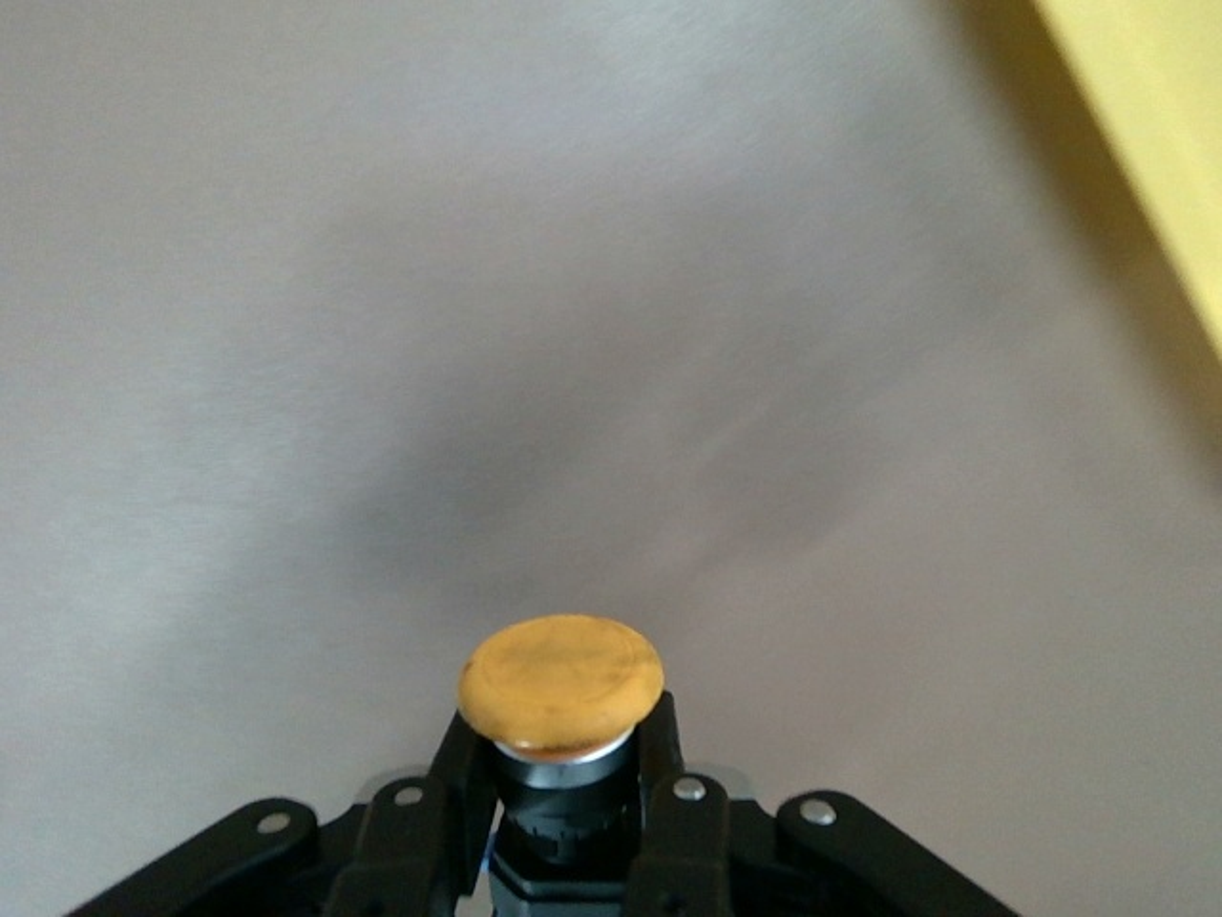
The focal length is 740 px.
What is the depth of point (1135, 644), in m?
0.277
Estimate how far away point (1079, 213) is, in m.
0.215
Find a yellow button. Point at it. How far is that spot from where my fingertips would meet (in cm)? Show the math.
Where the fingertips would meet: at (566, 730), depth ≈ 16.4 cm
Yellow button: at (558, 686), depth ≈ 13.8 cm
Ahead = object depth - fingertip depth = 13.8 - 16.4 = -2.6 cm
Right of the fingertips ≈ 0.0 cm
Down from the fingertips ≈ -1.8 cm
Distance = √(ahead² + right² + down²) = √((-2.6)² + 0.0² + (-1.8)²) = 3.2 cm
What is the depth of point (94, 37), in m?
0.193
